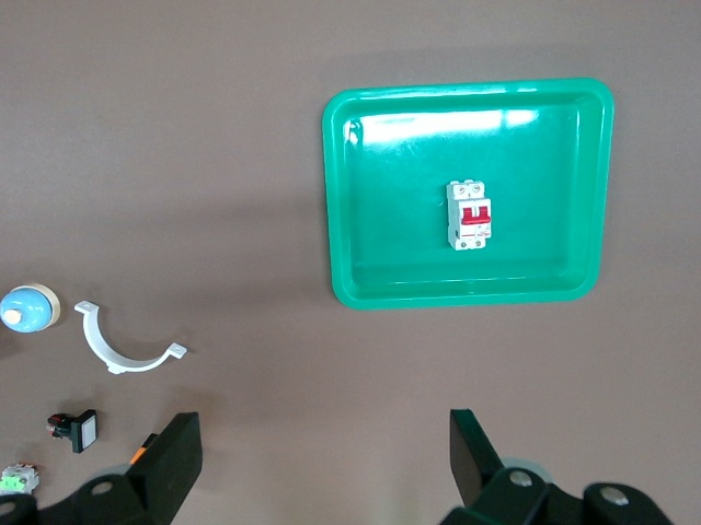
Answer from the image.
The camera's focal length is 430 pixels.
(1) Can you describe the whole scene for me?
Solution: A green tray sits on a plain grey-brown surface with a white device with a red switch inside it. To the left are a round blue and white object, a curved white piece, a small black part and, at the edge, a small pale part with a bright green patch. Two black gripper fingers reach in from the bottom.
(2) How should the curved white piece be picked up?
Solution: Grip it gently across its narrow band, since a thin curved part could bend or snap if squeezed hard.
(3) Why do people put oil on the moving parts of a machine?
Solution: Oil cuts down friction, so the parts move smoothly and wear out more slowly.
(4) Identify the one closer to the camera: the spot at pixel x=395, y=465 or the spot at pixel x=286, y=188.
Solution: The spot at pixel x=286, y=188
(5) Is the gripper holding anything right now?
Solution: No, its two black fingers are apart with nothing held between them.
